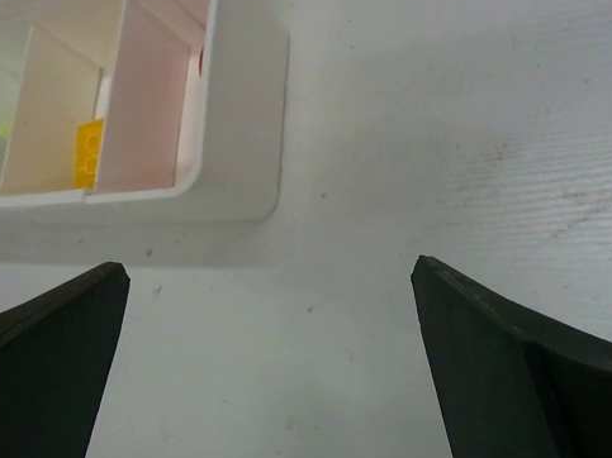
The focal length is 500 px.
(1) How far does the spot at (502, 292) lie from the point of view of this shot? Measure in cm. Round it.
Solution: About 23cm.
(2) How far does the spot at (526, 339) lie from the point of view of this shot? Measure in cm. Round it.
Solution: About 9cm.
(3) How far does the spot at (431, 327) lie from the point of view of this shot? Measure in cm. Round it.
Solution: About 14cm.
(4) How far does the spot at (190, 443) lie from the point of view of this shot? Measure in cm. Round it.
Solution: About 29cm.
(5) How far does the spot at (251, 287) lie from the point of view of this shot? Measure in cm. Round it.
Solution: About 29cm.
